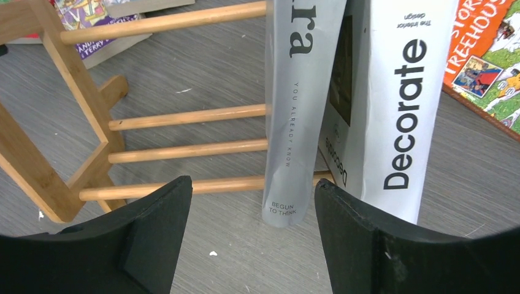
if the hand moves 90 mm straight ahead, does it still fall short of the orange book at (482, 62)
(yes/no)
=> Yes
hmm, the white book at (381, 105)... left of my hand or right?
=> Right, no doubt.
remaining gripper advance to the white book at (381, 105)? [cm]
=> Looks like 2.8 cm.
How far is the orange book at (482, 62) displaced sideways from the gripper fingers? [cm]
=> Best guess: 27.7 cm to the right.
